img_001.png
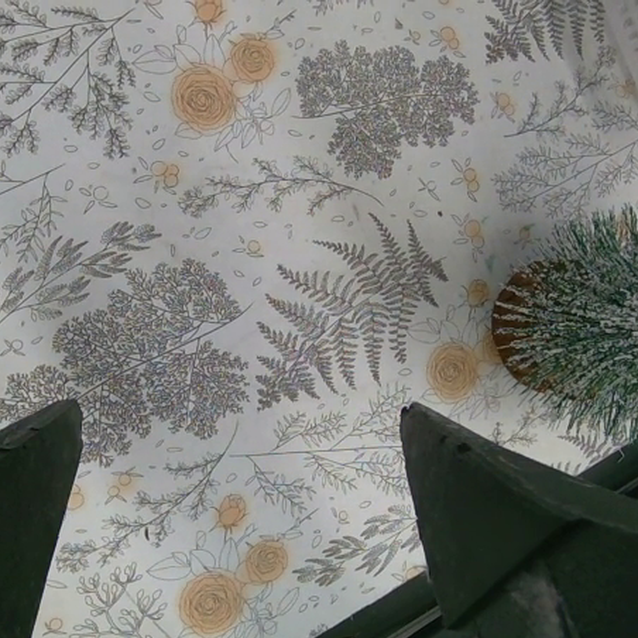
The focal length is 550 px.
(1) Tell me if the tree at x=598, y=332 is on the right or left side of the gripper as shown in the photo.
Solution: Right.
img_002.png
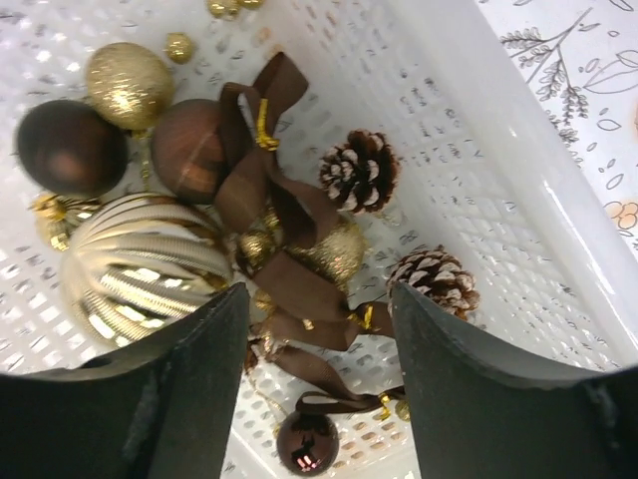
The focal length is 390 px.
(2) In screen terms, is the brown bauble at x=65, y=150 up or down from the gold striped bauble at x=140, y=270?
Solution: Up.
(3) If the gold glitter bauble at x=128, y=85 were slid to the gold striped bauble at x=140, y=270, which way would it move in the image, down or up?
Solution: Down.
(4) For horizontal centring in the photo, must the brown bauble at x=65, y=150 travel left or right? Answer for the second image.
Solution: Right.
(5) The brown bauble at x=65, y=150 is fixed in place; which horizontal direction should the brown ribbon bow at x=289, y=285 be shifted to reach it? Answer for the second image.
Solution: Left.
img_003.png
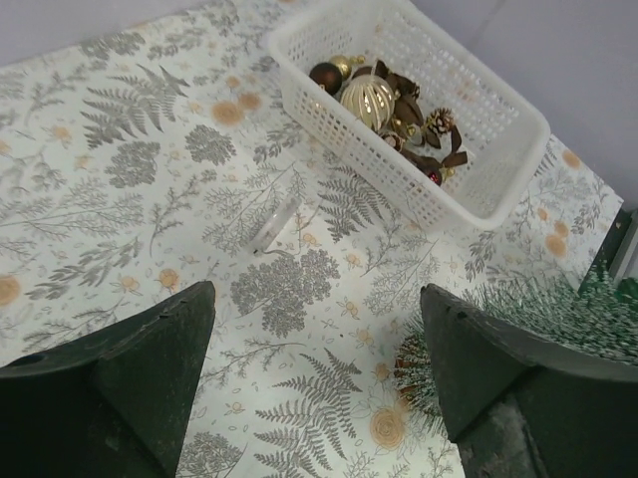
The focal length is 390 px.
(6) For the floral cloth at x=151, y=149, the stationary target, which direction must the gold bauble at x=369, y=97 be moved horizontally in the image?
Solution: Left.
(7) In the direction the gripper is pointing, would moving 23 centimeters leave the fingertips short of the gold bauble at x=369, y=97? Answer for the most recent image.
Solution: Yes.
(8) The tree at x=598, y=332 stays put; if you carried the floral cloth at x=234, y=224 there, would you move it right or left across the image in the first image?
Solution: Right.
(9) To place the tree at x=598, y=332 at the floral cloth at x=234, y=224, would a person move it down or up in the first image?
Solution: Up.
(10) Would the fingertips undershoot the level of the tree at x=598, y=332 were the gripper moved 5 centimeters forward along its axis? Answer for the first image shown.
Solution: Yes.
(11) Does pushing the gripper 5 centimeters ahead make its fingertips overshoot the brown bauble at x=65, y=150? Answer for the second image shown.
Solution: No.
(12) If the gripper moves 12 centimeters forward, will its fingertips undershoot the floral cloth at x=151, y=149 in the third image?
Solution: Yes.
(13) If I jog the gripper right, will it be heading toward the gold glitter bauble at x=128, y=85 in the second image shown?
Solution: No.
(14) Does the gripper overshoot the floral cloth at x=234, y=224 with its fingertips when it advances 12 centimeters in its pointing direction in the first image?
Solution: No.
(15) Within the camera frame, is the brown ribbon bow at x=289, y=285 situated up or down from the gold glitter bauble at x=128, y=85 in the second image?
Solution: Down.
